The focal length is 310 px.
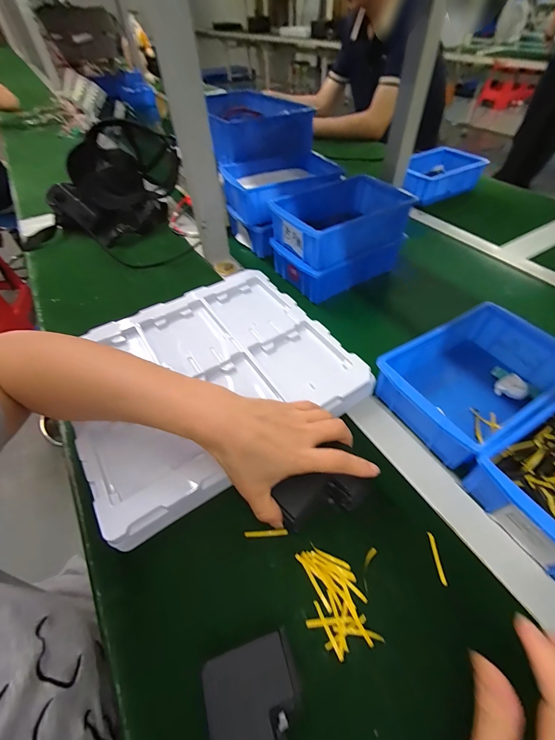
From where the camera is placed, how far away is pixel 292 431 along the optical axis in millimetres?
279

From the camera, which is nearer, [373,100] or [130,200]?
[130,200]

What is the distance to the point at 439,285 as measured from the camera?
593 mm

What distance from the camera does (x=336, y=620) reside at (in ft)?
0.83

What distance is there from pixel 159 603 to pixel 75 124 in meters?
2.01

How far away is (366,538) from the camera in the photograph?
0.978 feet

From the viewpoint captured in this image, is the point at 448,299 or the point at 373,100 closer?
the point at 448,299

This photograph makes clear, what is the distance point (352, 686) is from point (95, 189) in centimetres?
91.2

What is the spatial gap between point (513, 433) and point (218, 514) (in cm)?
29.3

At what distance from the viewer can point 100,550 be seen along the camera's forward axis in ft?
0.95

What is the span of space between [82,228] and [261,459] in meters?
0.70

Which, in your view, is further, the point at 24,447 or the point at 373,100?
the point at 24,447

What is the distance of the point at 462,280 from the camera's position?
590 mm

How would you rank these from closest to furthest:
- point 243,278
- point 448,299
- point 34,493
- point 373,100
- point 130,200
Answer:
1. point 243,278
2. point 448,299
3. point 130,200
4. point 373,100
5. point 34,493

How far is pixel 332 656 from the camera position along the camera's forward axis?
23.9 centimetres

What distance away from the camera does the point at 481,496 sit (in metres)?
0.30

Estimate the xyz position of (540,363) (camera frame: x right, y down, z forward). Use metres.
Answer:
(0.322, -0.008, 0.381)

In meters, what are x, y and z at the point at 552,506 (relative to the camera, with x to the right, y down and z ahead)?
(0.262, 0.130, 0.296)

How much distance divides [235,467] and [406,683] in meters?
0.20

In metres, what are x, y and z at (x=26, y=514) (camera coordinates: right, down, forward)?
(-0.884, 0.509, 1.097)

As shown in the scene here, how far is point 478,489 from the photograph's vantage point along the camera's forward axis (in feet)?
0.99

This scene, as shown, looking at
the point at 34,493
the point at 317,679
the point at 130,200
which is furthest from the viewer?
the point at 34,493

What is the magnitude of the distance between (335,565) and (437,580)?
8.9cm
